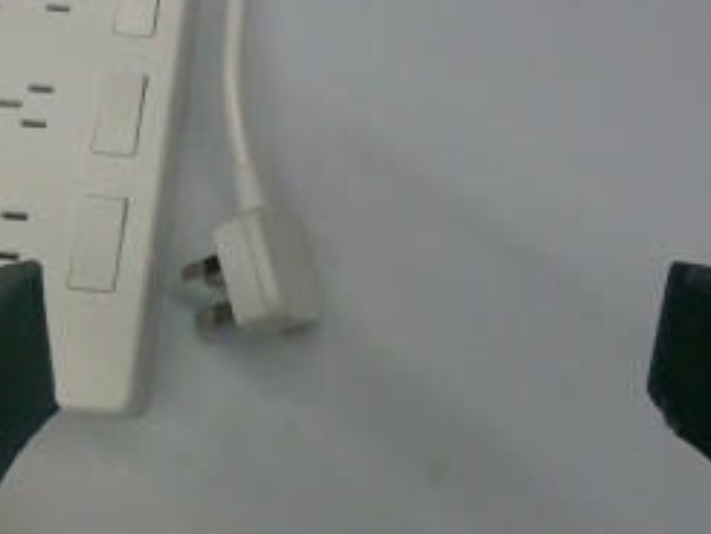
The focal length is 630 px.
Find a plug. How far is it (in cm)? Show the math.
Location: (256, 265)
Edges: (233, 219), (265, 331)
Span in pixels = √((265 − 233)² + (331 − 219)²) = 116 px
Physical span ≈ 3.4 cm
Distance from the camera = focal length × physical span ÷ span in pixels = 630 × 3.4 ÷ 116 = 18.5 cm
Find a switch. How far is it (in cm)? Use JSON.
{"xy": [120, 91], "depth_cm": 20.4}
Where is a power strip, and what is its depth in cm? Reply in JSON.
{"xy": [36, 146], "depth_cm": 19.7}
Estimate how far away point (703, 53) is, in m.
0.253
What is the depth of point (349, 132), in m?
0.233
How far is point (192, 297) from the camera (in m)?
0.212
